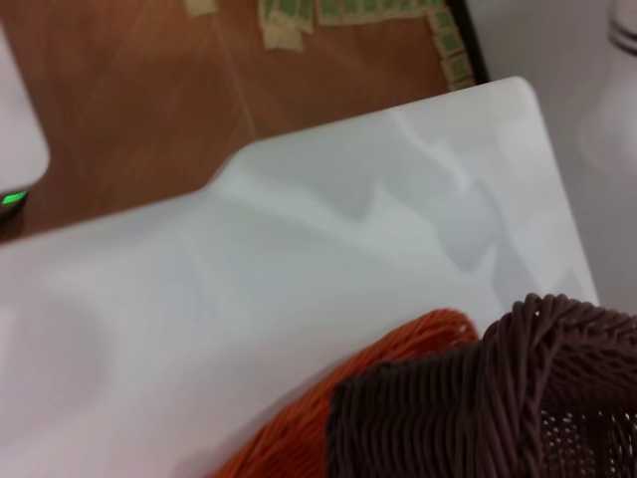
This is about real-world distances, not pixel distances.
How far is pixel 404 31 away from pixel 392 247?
126.2 cm

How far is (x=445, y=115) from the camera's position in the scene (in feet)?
1.943

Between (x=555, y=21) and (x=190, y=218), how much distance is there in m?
1.121

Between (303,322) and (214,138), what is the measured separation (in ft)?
2.891

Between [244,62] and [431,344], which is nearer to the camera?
[431,344]

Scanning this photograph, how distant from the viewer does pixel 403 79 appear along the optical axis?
162.1 centimetres

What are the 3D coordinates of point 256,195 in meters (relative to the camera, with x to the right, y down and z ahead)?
(-0.052, -0.034, 0.457)

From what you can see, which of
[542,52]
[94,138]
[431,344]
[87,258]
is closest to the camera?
[87,258]

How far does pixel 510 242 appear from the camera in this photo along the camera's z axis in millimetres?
625

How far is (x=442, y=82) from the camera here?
1711mm

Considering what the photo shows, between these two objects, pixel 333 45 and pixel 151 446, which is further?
pixel 333 45

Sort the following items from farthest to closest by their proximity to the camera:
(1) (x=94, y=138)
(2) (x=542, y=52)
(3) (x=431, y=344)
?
(2) (x=542, y=52) → (1) (x=94, y=138) → (3) (x=431, y=344)

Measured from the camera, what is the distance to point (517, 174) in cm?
64.6

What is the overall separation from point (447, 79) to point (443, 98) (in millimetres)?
1194

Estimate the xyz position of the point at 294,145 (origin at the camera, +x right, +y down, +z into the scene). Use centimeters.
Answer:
(-2.5, -7.6, 48.3)

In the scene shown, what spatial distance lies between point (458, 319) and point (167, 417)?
0.717 ft

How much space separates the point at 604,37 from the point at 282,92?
675 mm

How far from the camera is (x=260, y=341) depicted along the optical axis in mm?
443

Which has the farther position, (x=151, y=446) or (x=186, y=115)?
(x=186, y=115)

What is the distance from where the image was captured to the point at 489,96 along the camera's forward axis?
63.5 cm

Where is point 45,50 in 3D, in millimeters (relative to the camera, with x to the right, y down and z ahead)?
(-506, -344, 1101)

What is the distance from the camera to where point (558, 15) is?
126.5 cm

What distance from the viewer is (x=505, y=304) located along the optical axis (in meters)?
0.607
